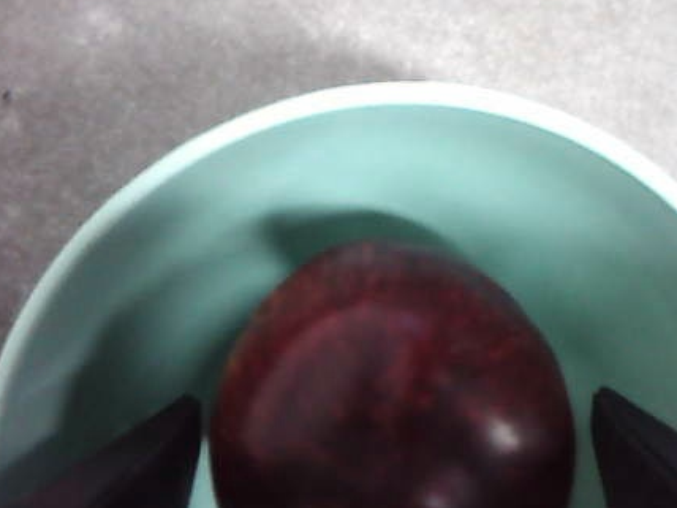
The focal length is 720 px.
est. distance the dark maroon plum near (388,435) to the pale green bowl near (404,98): 0.05 m
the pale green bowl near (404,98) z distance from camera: 0.10 m
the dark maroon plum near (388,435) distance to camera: 0.10 m
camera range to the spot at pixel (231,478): 0.11 m
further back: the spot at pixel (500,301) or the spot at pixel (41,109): the spot at pixel (41,109)
